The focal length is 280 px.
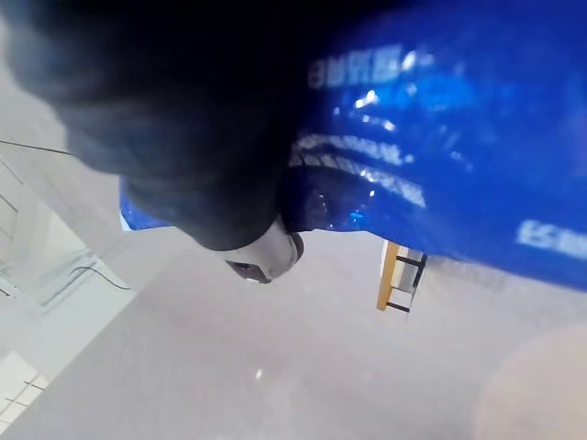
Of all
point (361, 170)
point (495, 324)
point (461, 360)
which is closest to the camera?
point (361, 170)

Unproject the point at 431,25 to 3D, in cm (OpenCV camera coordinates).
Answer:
(2.6, -3.6, 4.8)

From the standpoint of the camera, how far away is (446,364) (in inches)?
25.61

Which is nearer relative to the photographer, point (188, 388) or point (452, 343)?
point (452, 343)

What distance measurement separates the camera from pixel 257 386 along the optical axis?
37.33 inches

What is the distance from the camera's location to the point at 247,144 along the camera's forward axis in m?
0.06

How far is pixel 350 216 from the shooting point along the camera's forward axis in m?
0.08

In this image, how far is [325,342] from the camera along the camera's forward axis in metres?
0.85

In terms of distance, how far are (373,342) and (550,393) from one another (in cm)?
35.9

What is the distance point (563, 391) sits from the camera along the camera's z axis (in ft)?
1.72

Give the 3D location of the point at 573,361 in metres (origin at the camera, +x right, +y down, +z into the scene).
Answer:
(0.492, 0.226, 0.460)

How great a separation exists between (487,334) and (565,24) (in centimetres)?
62.1

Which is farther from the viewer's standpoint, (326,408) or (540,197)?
(326,408)

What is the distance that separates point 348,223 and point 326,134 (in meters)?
0.03

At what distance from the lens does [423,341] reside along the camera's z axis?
626mm

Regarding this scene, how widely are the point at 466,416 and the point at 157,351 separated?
1009 mm

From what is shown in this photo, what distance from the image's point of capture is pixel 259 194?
0.07 meters

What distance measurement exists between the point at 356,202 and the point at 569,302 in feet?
1.66

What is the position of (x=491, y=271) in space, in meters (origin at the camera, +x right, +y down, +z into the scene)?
(0.308, 0.063, 0.415)

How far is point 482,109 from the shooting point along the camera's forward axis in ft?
0.16

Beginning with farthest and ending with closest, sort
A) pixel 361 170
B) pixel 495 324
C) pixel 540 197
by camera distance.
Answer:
1. pixel 495 324
2. pixel 361 170
3. pixel 540 197

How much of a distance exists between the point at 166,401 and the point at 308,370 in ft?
1.56

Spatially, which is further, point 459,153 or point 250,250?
point 250,250
